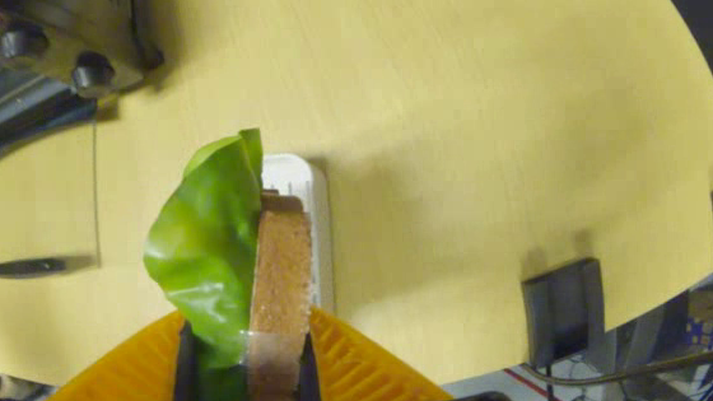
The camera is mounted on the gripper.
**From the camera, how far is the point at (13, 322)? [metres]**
0.351 metres.

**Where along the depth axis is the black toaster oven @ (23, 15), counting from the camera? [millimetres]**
178 millimetres.

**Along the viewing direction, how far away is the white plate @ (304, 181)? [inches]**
10.7 inches.

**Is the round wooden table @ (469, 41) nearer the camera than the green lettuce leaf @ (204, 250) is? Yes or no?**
No.

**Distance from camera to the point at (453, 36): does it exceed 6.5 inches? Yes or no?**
Yes.

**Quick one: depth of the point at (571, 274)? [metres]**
0.265 metres.

